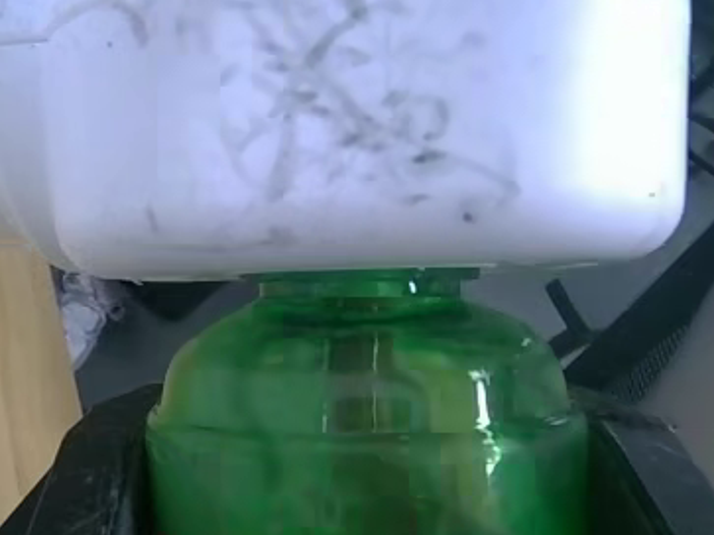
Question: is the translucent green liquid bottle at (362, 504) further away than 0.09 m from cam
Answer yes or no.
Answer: No.

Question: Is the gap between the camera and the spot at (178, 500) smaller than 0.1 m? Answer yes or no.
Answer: Yes.

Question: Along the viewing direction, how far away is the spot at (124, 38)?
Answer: Looks like 0.061 m.

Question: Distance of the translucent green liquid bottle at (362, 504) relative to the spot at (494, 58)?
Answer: roughly 0.037 m

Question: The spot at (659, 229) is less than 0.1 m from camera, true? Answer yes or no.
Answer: Yes.

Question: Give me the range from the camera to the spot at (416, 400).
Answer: Close to 0.066 m.

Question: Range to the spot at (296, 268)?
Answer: The spot at (296, 268) sits about 0.062 m away.

